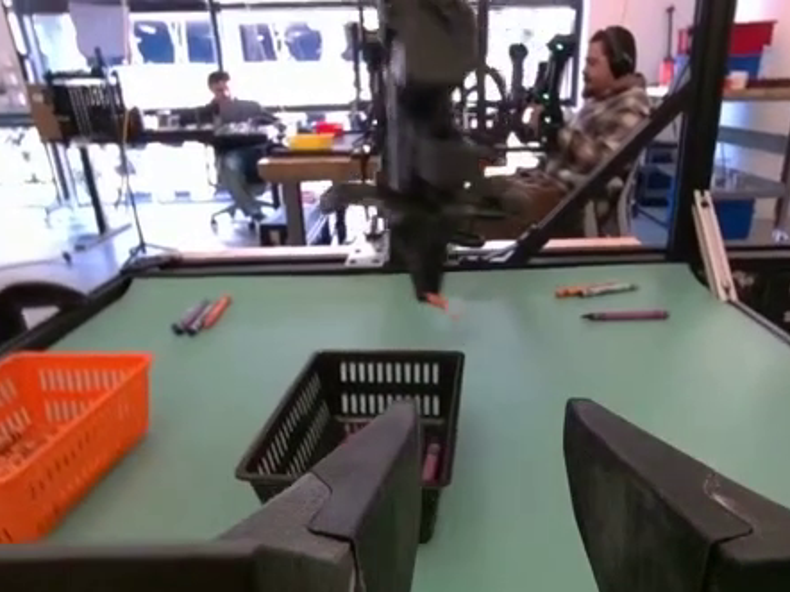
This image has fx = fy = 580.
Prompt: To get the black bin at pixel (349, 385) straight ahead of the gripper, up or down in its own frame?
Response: Shift down.

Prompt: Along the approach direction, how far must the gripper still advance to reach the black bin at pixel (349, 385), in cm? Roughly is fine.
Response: Still 31 cm.

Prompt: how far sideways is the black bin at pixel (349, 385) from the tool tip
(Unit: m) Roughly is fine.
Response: 0.08 m to the left, approximately.

